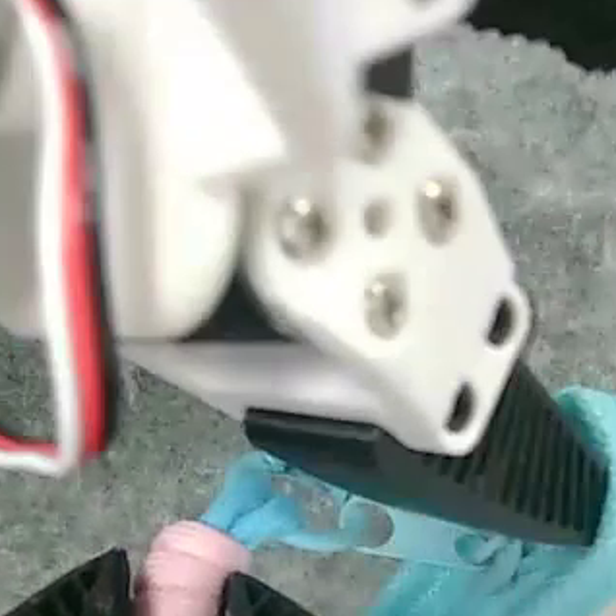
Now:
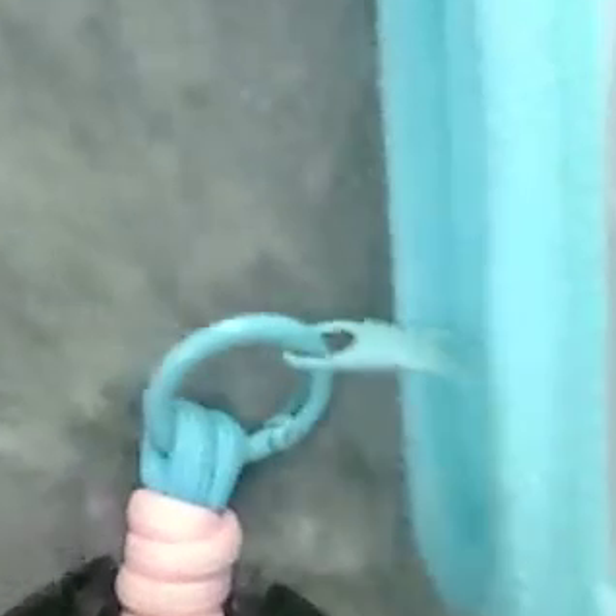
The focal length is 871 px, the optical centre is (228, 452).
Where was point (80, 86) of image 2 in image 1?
out of view
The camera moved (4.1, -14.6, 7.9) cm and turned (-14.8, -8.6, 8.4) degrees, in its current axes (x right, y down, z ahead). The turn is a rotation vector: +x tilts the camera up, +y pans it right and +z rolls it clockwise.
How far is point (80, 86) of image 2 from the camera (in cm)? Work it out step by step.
Same point in image 1: out of view, so can't triangulate
Depth: about 9.9 cm
